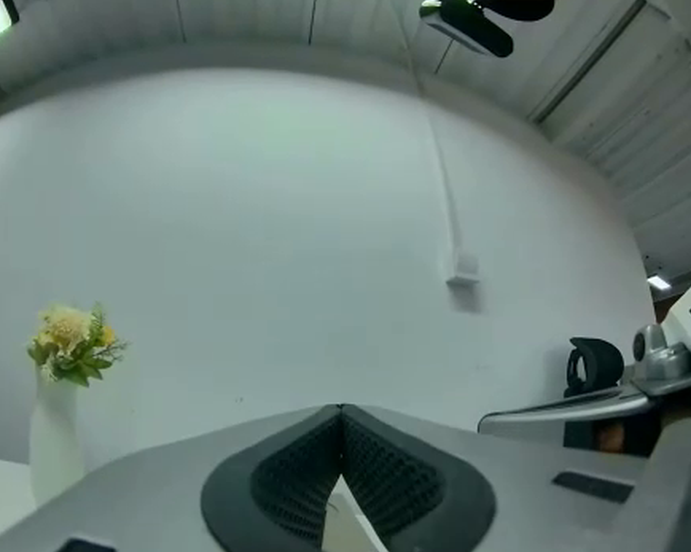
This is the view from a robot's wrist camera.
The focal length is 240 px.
1. distance from camera to pixel <210, 380> (cm)?
around 42.9 centimetres
2. Guess how far pixel <282, 172> is from the lens. Measure in cm.
around 64.6 centimetres
3. Could you check which is nearer to the camera, pixel <360, 124> or pixel <503, 384>?
pixel <503, 384>
4. Of pixel <287, 406> and pixel <534, 204>, which sits deeper in the scene?
pixel <534, 204>
5. I need to know if pixel <223, 291> is closer than 30 centimetres to the camera. Yes or no?
no
6. Could you tell me how far apart pixel <210, 380> and pixel <360, 124> really are (cm)?
around 90.8 centimetres
